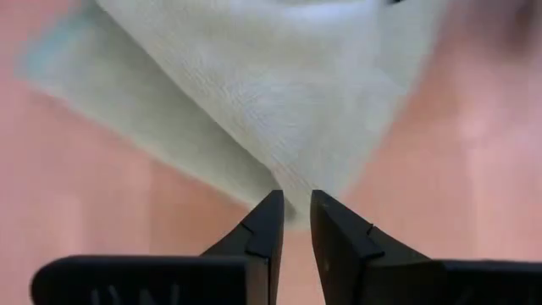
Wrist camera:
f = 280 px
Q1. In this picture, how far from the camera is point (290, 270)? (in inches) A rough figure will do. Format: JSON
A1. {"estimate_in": 6}

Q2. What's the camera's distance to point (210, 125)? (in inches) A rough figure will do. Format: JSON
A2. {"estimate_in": 6}

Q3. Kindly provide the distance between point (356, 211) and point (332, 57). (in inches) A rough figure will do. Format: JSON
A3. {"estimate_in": 3}

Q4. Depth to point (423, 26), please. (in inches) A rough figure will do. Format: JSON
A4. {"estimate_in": 7}

